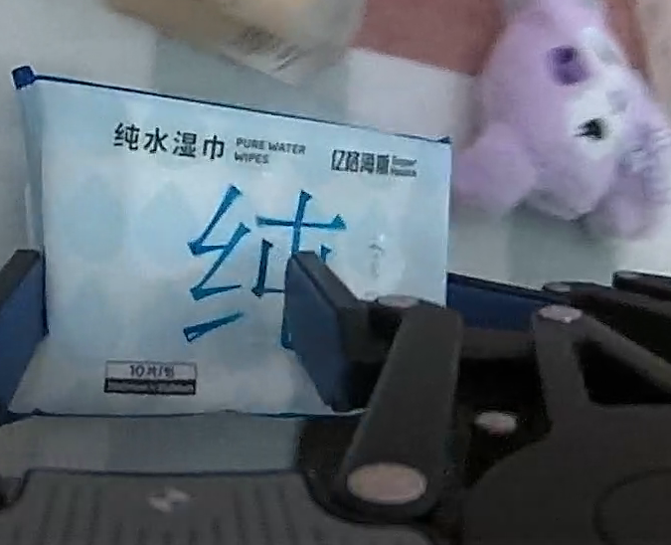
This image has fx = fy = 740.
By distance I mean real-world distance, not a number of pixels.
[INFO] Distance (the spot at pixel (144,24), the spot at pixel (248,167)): 6.9 cm.
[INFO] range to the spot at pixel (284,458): 20.4 cm.
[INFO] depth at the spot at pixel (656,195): 24.7 cm.
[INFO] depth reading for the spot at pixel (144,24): 19.3 cm.
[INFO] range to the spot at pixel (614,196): 24.5 cm.
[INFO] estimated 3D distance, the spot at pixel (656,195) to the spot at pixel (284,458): 15.3 cm.
